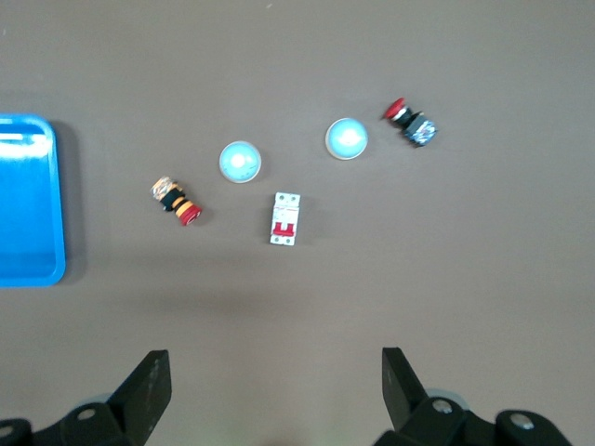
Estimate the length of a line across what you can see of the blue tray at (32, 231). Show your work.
True size: about 26.0 cm
Edge pixels: (32, 115), (32, 285)
Size in pixels = 285 - 115 = 170 px
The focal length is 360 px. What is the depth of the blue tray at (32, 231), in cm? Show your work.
Distance from the camera = focal length * true size / size in pixels = 360 * 26.0 / 170 = 55.1 cm
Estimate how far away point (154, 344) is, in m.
0.606
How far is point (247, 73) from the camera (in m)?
0.562
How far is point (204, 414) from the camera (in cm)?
62.3
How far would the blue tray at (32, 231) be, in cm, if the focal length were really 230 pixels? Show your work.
Distance from the camera = focal length * true size / size in pixels = 230 * 26.0 / 170 = 35.2 cm
